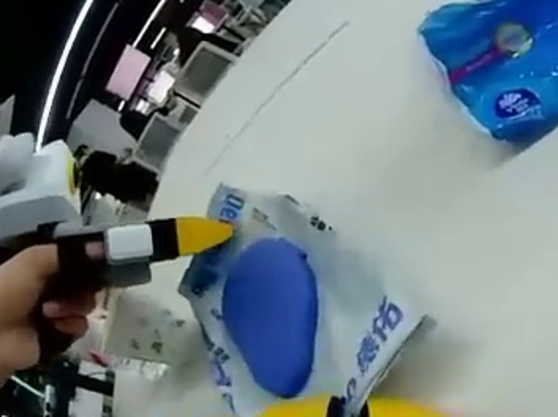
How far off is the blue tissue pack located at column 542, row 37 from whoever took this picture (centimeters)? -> 10.6 centimeters.
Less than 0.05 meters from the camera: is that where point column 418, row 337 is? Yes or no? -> No.
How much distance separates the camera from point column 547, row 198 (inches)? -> 3.6 inches.
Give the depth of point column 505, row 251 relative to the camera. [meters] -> 0.097 meters.
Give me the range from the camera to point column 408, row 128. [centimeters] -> 17.2 centimeters.
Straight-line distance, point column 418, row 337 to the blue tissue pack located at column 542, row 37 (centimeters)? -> 15.0 centimeters.
